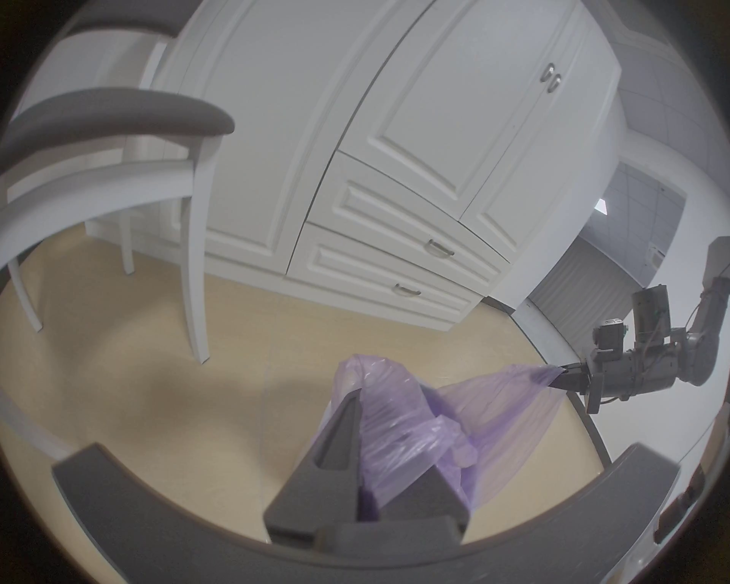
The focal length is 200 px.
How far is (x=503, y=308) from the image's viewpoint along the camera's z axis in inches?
76.39

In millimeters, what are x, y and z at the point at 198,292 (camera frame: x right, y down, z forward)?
(-254, 0, 245)

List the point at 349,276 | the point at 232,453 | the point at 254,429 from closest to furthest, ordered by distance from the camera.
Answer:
the point at 232,453, the point at 254,429, the point at 349,276

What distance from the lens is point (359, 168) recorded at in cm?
40.9

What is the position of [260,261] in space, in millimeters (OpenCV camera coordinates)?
(-295, -88, 515)

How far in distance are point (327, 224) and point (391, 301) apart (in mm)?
365

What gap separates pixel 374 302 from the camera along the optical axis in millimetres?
711

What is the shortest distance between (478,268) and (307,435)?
75.2 cm

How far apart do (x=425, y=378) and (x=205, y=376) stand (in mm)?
650

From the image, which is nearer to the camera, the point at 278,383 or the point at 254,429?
the point at 254,429

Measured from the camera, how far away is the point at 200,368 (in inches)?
12.79

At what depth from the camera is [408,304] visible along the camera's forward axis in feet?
2.440

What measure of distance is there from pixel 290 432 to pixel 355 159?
23.75 inches

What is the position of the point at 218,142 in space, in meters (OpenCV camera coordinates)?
(-0.153, -0.157, 0.143)

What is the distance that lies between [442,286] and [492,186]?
0.387 m

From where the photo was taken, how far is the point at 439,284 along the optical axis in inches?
27.72

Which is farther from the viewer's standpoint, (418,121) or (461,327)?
(461,327)

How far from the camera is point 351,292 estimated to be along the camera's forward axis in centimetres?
65.4

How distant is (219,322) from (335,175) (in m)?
0.460

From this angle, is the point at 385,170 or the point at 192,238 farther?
the point at 385,170

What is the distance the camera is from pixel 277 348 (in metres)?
0.467

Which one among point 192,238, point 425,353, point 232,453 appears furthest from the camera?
point 425,353

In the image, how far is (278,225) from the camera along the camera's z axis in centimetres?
46.4
